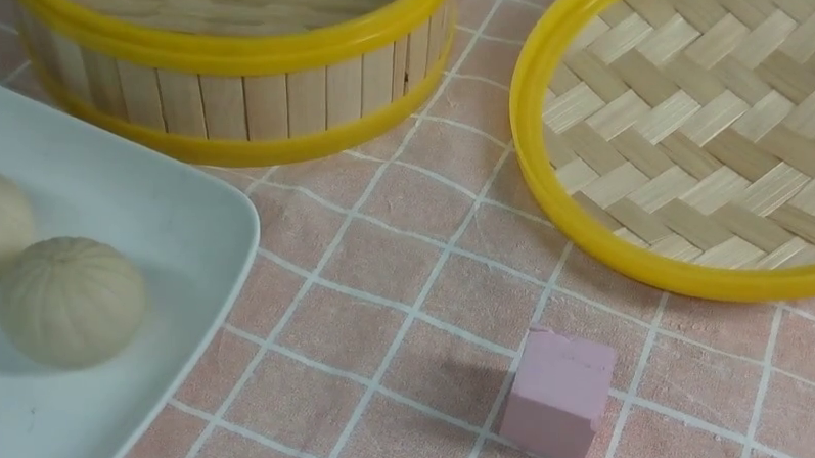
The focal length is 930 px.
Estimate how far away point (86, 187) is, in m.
0.42
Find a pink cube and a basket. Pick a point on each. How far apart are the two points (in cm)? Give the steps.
Pink cube: pixel (568, 363), depth ≈ 34.5 cm
Basket: pixel (244, 61), depth ≈ 40.1 cm
Gap in the image plane ≈ 18.3 cm
Depth gap = 40.1 − 34.5 = 5.6 cm
Straight-line distance = √(gap in the image plane² + depth gap²) = √(18.3² + 5.6²) = 19.1 cm
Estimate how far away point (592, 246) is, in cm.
41.7
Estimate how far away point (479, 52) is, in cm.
51.4
